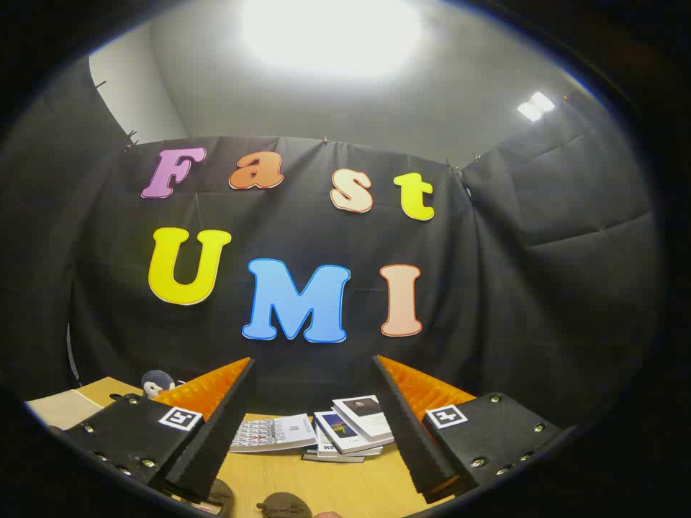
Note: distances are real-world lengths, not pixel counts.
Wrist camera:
> Distance from the spot at (448, 342) to the spot at (347, 276)?
approximately 19.8 inches
> The spot at (328, 297): less than 70 inches from camera?
yes
> distance from camera to the spot at (448, 342)?
approximately 32.1 inches
> 60 inches: is the spot at (279, 286) farther than that from the camera?
no
> What distance separates the spot at (347, 276) from the camera?
approximately 31.9 inches
> What's the z-distance of the spot at (489, 279) from the camera?
approximately 31.6 inches
> Depth of the spot at (345, 382) from the viewer?
approximately 27.8 inches
> Are the camera and the spot at (337, 176) separated by more than 20 inches?
yes
